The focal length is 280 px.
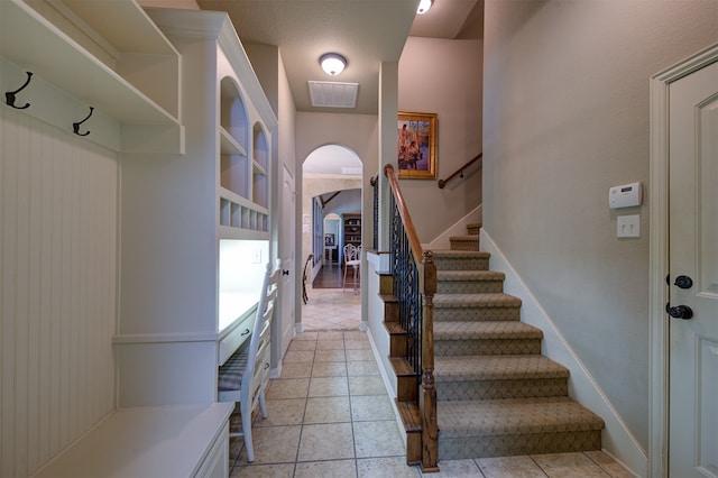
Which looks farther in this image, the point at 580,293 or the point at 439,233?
the point at 439,233

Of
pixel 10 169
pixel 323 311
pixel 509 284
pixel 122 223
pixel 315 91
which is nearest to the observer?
pixel 10 169

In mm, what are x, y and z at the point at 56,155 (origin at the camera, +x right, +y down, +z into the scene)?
(-1152, -318, 1077)

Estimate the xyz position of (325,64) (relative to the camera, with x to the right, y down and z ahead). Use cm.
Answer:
(-33, -173, 280)

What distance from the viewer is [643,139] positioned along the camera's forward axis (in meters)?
1.49

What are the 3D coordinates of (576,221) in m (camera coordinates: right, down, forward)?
(1.46, -0.12, 1.90)

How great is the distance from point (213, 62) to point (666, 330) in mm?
2667

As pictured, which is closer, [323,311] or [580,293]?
[580,293]

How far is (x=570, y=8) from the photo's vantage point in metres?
1.93

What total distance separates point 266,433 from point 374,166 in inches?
127

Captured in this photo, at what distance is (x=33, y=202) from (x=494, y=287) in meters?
2.98

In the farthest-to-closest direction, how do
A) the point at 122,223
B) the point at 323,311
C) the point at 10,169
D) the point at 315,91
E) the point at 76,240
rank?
1. the point at 323,311
2. the point at 315,91
3. the point at 122,223
4. the point at 76,240
5. the point at 10,169

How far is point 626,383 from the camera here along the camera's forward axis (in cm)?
158

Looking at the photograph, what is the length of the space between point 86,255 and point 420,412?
1.89m

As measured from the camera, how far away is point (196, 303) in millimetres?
1481

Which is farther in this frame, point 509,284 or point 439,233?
point 439,233

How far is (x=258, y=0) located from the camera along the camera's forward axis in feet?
7.03

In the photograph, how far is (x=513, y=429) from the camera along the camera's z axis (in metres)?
1.65

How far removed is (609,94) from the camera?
1.67m

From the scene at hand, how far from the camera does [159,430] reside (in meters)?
1.27

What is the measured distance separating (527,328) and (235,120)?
2.71 m

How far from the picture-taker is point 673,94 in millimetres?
1359

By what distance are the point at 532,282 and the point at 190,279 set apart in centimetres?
245
